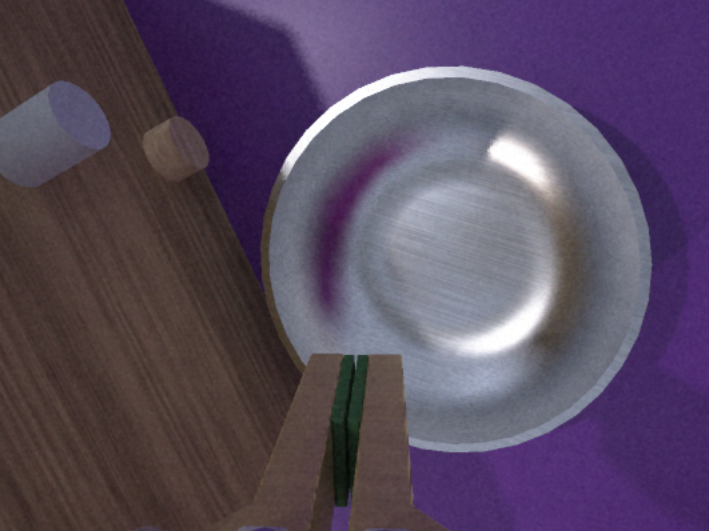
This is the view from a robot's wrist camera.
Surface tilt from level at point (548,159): 41 deg
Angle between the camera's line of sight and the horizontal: 69 deg
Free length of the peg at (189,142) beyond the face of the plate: 1.2 centimetres
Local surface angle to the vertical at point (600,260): 42 deg
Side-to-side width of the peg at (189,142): 2.0 centimetres
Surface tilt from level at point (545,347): 40 deg
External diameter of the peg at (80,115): 1.8 centimetres
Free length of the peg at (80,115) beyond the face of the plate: 2.3 centimetres
